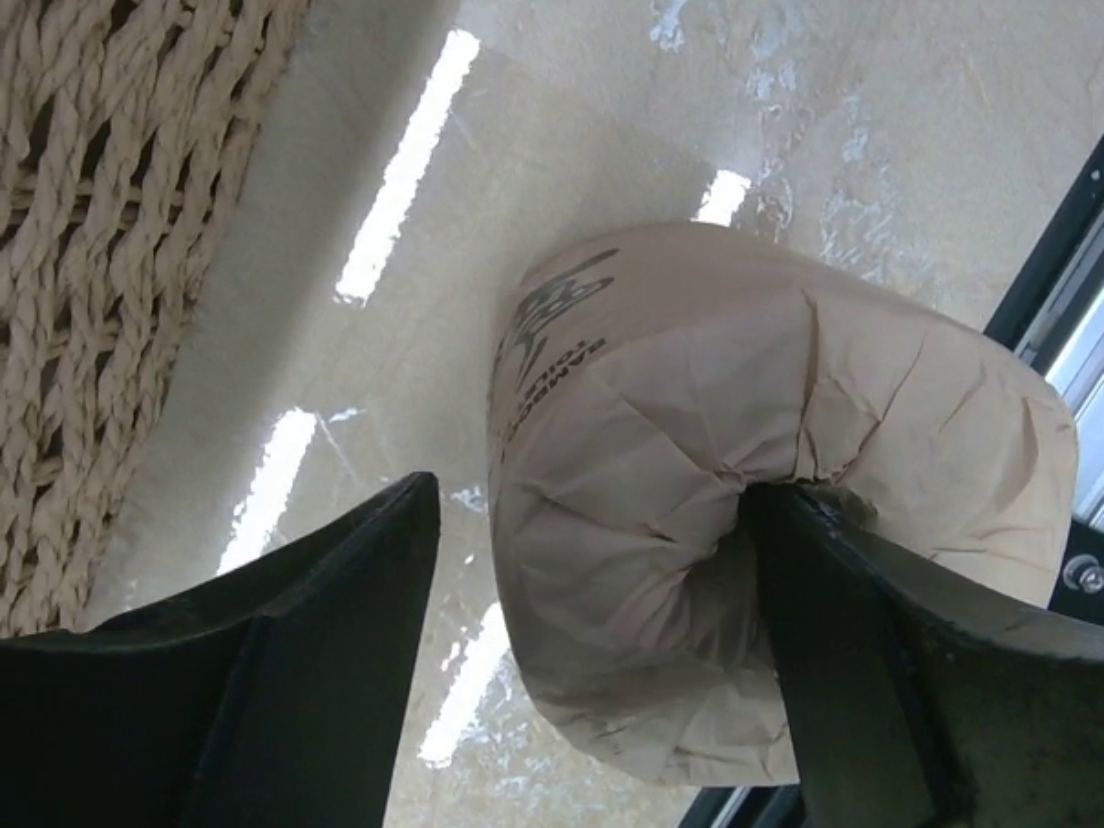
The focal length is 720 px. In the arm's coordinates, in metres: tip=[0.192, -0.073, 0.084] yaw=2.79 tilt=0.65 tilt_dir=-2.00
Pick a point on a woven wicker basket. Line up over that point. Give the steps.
Woven wicker basket: at (127, 174)
Where the gripper would land: (592, 488)
Offset right in the image ≈ -0.092 m
Offset up in the image ≈ 0.063 m
Image right, in the arm's axes = (cos(yaw), sin(yaw)) = (cos(2.79), sin(2.79)) = (-0.939, 0.344)
Image up, in the arm's axes = (-sin(yaw), cos(yaw)) = (-0.344, -0.939)
Move = offset right × image right + offset up × image up = -0.092 × (-0.939, 0.344) + 0.063 × (-0.344, -0.939) = (0.065, -0.091) m
Target = tip + move = (0.192, -0.073) + (0.065, -0.091) = (0.257, -0.164) m
Distance to move = √(0.065² + (-0.091)²) = 0.112 m
Already lined up (within 0.02 m)? 0.112 ≥ 0.02, so no
